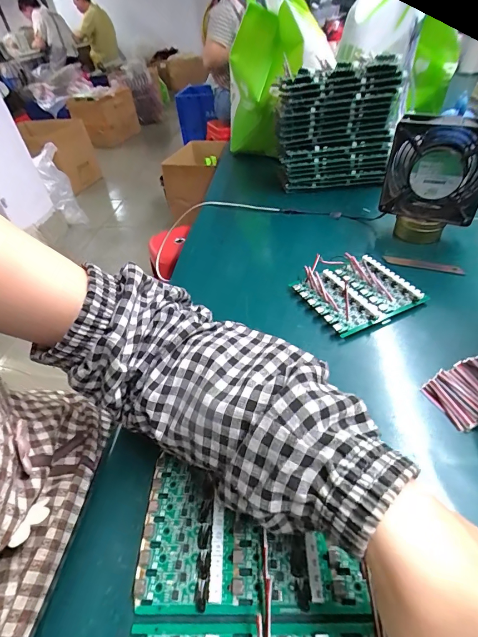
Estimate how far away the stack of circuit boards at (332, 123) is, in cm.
56.7
